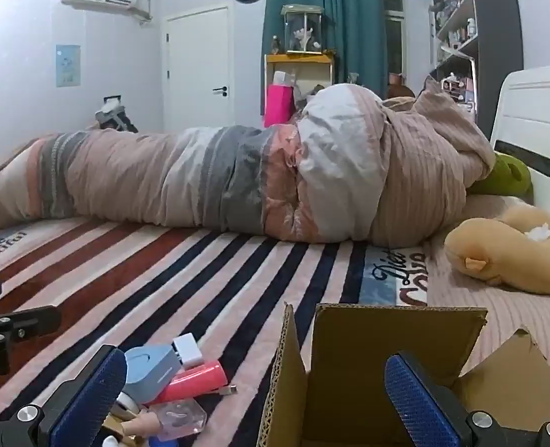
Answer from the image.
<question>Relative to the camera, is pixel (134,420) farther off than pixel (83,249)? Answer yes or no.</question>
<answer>no</answer>
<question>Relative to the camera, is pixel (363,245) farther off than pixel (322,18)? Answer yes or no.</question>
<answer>no</answer>
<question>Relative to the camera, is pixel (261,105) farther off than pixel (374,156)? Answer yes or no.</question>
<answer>yes</answer>
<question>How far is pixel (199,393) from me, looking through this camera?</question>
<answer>Pixel (199,393) has a depth from the camera of 0.295 metres.</answer>
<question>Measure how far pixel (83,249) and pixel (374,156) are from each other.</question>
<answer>The distance from pixel (83,249) to pixel (374,156) is 0.660 metres.</answer>
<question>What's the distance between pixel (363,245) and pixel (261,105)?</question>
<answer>Measured point to point, pixel (363,245) and pixel (261,105) are 2.699 metres apart.</answer>
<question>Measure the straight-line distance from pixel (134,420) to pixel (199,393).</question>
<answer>Pixel (134,420) and pixel (199,393) sit about 0.089 metres from each other.</answer>
